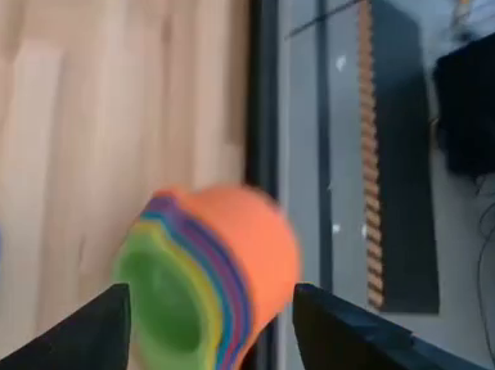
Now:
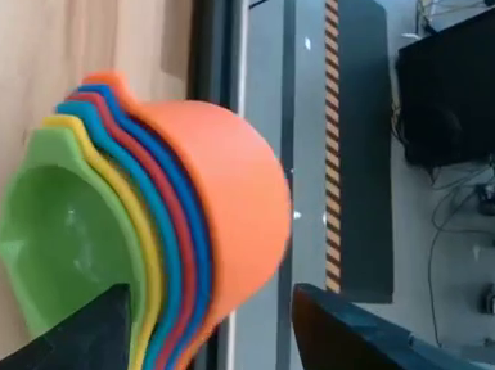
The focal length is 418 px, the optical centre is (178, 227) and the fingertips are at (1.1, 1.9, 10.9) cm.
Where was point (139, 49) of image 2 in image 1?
[209, 127]
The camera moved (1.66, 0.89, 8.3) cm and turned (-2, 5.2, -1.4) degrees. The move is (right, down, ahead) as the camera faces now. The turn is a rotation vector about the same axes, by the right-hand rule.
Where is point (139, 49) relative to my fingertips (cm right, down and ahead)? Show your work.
Same point in image 1: (209, 127)
Lens distortion: small
With the camera's turn undone = (209, 127) rotated by (2, -5.2, 1.4) degrees = (174, 112)
Disparity in y = 112 − 49 = 63 px
Pixels from centre = 112 − 227 = -115 px
Depth = (focal length × move down − pixels from centre × move ahead) ÷ disparity = (418 × 0.89 − (-115) × 8.3) ÷ 63 = (372.02 − (-954.5)) ÷ 63 = 1326.52 ÷ 63 = 21.1 cm
Right of the camera = (x − centre x) × depth ÷ focal length = (139 − 178) × 21.1 ÷ 418 = -2.0 cm
Down from the camera = (y − centre y) × depth ÷ focal length = (49 − 227) × 21.1 ÷ 418 = -9.0 cm
Offset = (right, down, depth) − fingertips = (-2.0, -9.0, 21.1) − (1.1, 1.9, 10.9) = (-3.1, -10.9, 10.2) cm
Between the fingers? no
